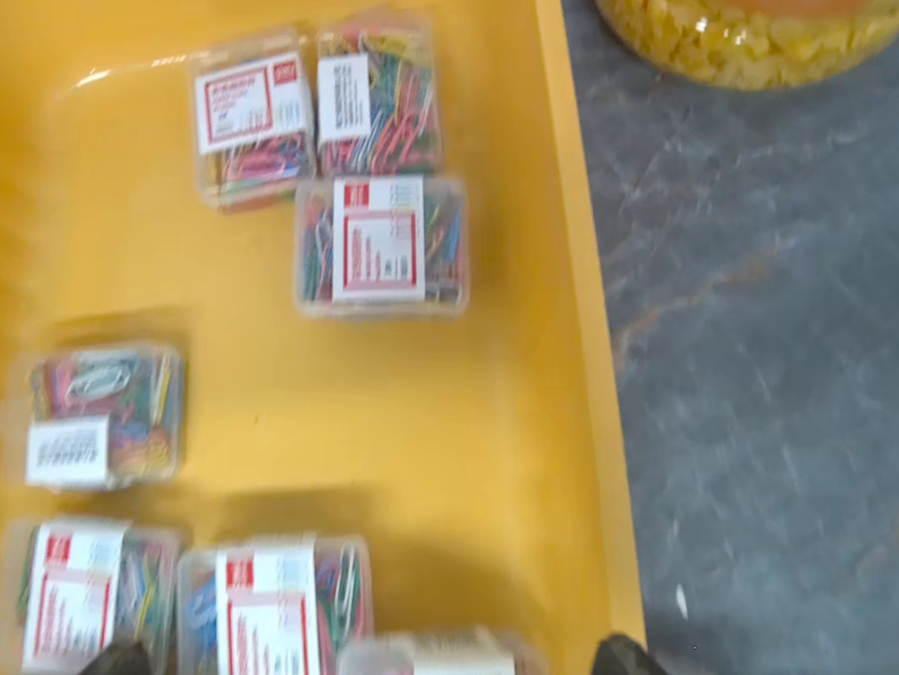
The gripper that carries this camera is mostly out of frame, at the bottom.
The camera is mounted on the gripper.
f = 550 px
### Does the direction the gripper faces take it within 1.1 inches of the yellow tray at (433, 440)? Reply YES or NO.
NO

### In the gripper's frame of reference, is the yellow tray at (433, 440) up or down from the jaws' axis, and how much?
down 1.6 inches

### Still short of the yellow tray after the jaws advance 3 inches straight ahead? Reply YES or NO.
YES

